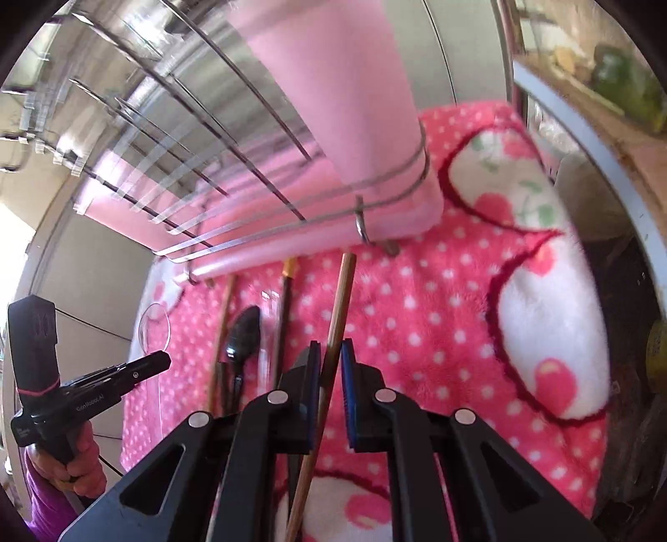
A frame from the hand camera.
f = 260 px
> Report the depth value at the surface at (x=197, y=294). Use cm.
It's roughly 26.1 centimetres from the lens.
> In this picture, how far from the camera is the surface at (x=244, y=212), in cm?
The camera is 20.6 centimetres from the surface at (x=244, y=212).
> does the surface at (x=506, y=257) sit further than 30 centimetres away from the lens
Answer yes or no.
no
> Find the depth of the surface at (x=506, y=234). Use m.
The depth is 0.143 metres.
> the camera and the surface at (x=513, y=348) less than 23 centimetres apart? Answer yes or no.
yes
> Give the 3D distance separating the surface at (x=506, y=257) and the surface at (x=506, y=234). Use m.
Roughly 0.018 metres.
